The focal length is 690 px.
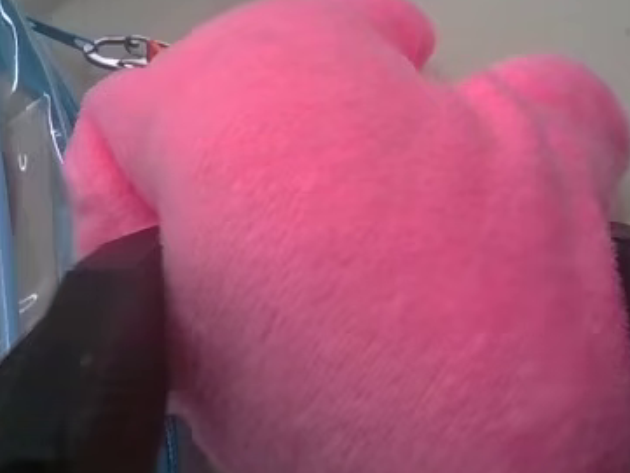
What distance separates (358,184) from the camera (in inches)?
2.96

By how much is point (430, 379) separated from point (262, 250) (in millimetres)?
22

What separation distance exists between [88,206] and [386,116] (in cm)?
4.8

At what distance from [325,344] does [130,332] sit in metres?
0.020

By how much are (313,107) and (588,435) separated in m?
0.047

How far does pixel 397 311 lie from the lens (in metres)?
0.072

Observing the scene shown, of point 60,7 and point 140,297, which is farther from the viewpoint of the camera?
point 60,7

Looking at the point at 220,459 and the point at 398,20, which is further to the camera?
the point at 398,20

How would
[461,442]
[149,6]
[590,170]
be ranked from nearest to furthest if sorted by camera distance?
[461,442] → [590,170] → [149,6]

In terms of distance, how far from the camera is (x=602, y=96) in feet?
0.376

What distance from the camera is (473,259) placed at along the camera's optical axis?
7.5cm

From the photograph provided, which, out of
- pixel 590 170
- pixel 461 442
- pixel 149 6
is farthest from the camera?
pixel 149 6

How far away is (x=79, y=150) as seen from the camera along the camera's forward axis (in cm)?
10.5

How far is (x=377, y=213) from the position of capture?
0.074 m

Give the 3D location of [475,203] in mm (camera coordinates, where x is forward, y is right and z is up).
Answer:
(78, 18, 4)

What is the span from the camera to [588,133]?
0.107m

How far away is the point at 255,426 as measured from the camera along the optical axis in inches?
3.15

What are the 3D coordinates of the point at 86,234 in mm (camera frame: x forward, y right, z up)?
(102, -34, 0)

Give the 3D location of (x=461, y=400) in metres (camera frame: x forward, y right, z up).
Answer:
(0.071, 0.015, -0.017)

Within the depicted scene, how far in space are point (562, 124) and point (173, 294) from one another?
0.202ft

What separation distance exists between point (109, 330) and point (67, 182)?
47 millimetres

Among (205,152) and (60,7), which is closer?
(205,152)

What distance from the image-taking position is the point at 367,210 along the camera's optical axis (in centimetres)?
7.4
